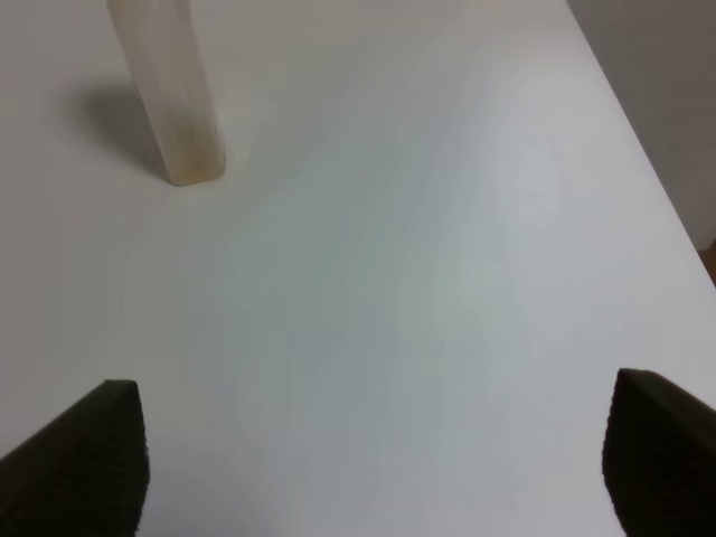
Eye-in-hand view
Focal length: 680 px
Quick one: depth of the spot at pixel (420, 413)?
Roughly 0.337m from the viewpoint.

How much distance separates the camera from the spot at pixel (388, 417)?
Roughly 0.335m from the viewpoint.

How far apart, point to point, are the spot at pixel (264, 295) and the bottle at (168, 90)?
I'd say 0.122m.

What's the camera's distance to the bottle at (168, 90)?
Roughly 0.367m from the viewpoint.

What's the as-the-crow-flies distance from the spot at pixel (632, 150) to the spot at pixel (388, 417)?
Looks like 0.261m.

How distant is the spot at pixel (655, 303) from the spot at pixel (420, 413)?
About 0.153m.

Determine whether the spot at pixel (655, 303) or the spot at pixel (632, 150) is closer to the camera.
Looks like the spot at pixel (655, 303).

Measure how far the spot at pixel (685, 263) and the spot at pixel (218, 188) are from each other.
Roughly 0.283m in a straight line.

